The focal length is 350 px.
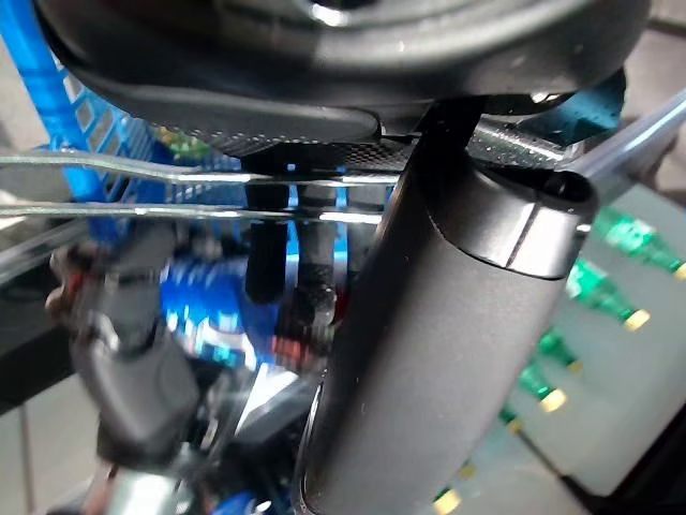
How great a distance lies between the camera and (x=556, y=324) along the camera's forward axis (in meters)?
0.791

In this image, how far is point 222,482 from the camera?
463 millimetres

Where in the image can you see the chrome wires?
(131, 165)

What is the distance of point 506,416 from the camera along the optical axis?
25.93 inches

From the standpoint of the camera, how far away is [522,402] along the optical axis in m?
0.703
